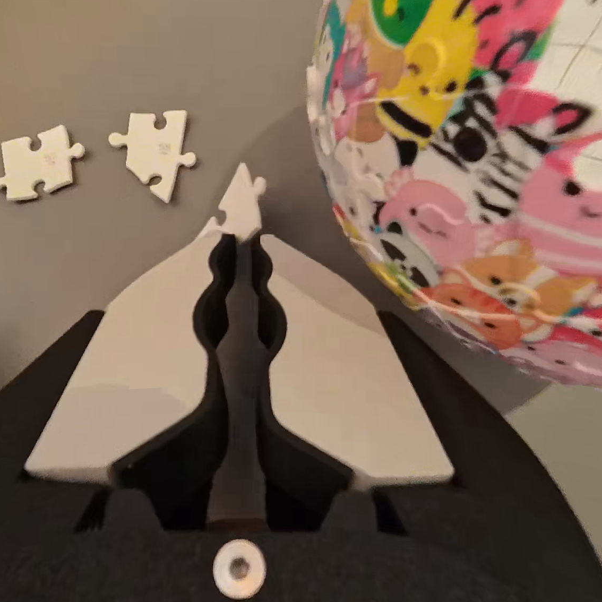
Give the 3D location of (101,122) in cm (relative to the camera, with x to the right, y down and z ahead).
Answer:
(-8.4, -7.4, 16.2)

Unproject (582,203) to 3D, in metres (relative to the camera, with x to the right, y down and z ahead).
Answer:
(0.032, -0.012, 0.054)

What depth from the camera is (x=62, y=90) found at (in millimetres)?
164

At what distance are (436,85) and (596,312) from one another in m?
0.037

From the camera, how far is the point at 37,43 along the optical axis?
0.167 m

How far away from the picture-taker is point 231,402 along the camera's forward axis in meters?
0.145

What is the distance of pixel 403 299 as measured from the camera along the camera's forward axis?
0.095 m

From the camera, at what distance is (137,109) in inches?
6.45

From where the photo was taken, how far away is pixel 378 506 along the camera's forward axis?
0.214 feet

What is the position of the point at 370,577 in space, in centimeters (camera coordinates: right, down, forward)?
(0.7, 3.1, 5.2)

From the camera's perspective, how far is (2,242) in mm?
150

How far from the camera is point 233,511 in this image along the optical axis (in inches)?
5.45

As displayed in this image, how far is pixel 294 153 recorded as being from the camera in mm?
164
